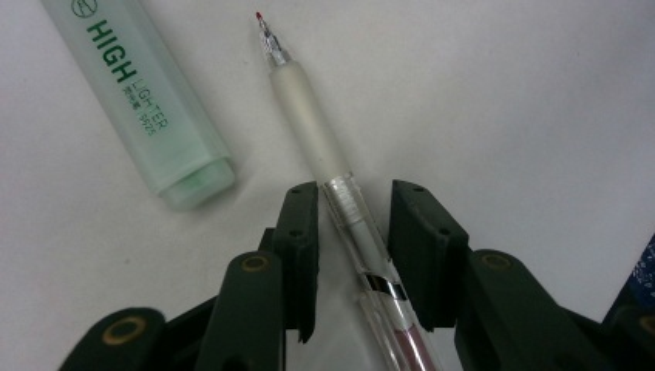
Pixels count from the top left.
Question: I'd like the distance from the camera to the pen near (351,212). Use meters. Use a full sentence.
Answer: The estimated depth of the pen near (351,212) from the camera is 0.092 m.

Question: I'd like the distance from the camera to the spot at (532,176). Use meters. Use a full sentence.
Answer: The estimated depth of the spot at (532,176) from the camera is 0.118 m.

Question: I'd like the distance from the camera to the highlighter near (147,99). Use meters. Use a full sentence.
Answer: The estimated depth of the highlighter near (147,99) from the camera is 0.097 m.

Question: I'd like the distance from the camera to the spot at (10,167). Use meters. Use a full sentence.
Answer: The estimated depth of the spot at (10,167) from the camera is 0.107 m.

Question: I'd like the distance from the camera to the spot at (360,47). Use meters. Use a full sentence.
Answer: The estimated depth of the spot at (360,47) from the camera is 0.117 m.

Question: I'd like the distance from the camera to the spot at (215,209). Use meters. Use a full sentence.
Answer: The estimated depth of the spot at (215,209) from the camera is 0.111 m.

